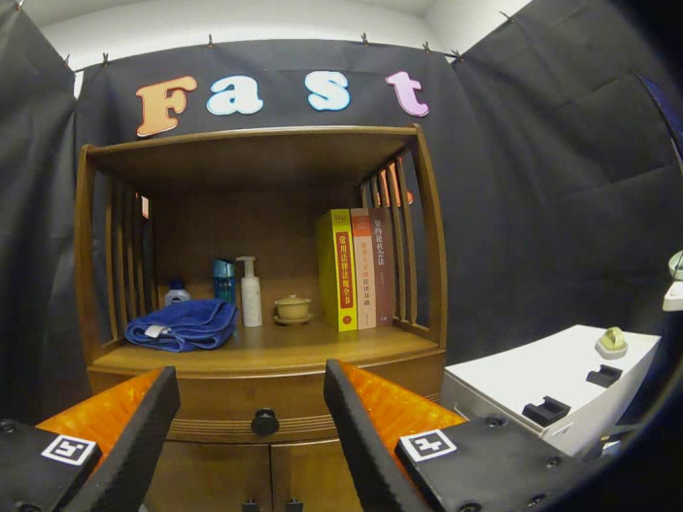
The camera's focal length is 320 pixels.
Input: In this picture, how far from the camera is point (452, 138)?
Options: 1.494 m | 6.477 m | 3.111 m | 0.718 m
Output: 1.494 m
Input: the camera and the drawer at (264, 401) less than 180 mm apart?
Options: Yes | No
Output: No
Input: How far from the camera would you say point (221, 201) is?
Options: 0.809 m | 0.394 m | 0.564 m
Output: 0.809 m
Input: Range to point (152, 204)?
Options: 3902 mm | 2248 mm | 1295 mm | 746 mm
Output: 746 mm
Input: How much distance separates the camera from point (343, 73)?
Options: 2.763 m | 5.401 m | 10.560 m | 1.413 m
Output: 1.413 m
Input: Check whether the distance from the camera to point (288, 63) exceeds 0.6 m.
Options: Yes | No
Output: Yes
